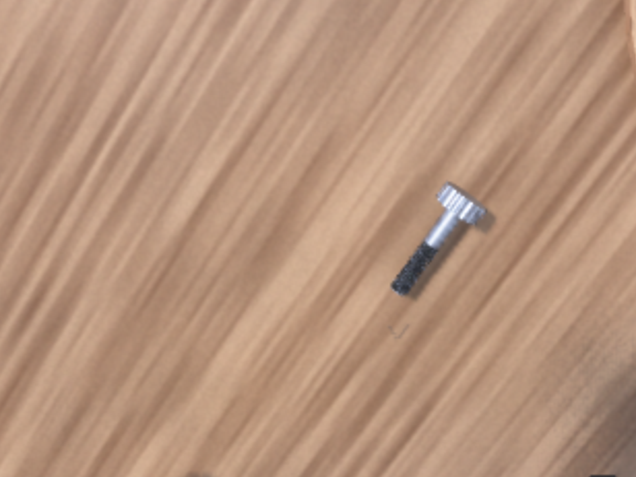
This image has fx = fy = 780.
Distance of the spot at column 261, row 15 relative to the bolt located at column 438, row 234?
5.2 centimeters
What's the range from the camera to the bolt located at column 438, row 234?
14.6 centimeters
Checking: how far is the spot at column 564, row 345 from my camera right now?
15.6 centimeters
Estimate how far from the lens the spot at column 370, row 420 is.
16.5 centimeters
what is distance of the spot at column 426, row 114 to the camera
14.7 centimeters
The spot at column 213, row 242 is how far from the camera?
15.8 centimeters
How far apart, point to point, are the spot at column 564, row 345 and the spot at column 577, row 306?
0.9 centimeters
